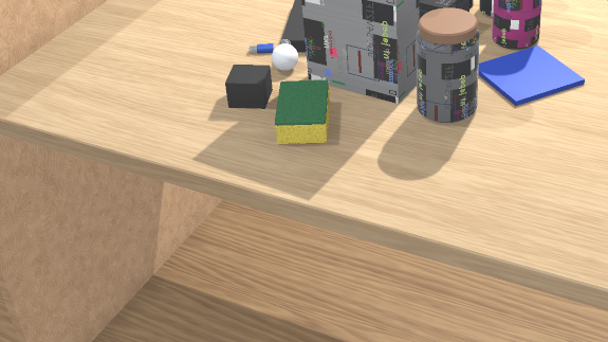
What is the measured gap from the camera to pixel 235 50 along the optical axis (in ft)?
4.67

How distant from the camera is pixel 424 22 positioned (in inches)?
46.21

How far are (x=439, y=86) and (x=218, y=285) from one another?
86.8 cm

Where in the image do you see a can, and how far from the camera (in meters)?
(517,0), 1.310 meters

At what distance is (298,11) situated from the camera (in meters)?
1.46

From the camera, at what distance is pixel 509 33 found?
4.407ft

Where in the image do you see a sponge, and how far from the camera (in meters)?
[302,112], 1.206 meters

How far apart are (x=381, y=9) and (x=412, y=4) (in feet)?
0.16

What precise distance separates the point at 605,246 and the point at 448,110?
0.916 feet

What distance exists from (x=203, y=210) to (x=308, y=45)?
0.84 meters

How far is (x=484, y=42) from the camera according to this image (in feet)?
4.53

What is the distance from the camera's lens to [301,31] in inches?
55.51

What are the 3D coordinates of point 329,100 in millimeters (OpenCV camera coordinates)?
(34, -95, 1275)

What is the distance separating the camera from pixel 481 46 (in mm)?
1374

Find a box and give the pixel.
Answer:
(360, 6)

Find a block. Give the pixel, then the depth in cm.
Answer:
[249, 86], 126.8 cm

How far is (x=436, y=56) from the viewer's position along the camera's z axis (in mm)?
1165

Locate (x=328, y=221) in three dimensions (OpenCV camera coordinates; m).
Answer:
(0.028, 0.059, 1.110)
